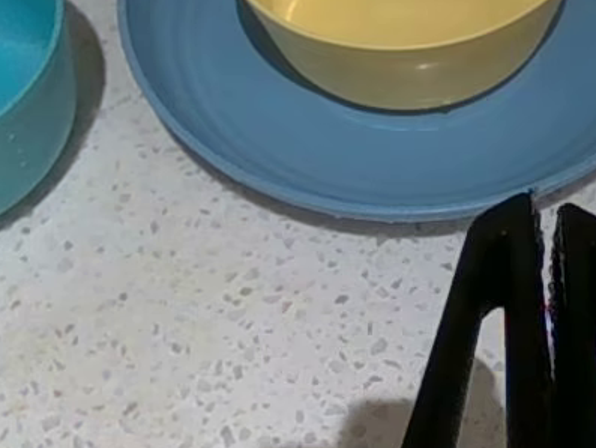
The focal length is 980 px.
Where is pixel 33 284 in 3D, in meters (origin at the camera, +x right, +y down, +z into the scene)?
(-0.084, 0.021, 0.339)

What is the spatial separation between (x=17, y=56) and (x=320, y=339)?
15.5cm

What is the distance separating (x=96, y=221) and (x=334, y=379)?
0.102 metres

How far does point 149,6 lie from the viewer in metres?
0.360

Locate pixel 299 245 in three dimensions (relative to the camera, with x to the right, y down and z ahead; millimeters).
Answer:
(3, 8, 333)

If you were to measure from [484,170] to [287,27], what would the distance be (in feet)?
0.259

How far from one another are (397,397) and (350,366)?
18mm

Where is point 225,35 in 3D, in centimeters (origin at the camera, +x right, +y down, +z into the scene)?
(-2.3, -6.7, 36.6)

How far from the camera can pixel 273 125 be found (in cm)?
34.8

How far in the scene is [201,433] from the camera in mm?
300

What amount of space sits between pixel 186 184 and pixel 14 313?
7.1 cm

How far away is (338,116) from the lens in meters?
0.349

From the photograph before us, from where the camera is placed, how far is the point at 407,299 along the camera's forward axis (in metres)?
0.316

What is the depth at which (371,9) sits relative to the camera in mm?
372

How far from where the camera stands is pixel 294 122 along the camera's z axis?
34.9 centimetres

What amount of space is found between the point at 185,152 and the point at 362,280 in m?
0.082

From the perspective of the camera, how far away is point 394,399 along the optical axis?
29.8 centimetres

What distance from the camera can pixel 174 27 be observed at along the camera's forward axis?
36.2 cm
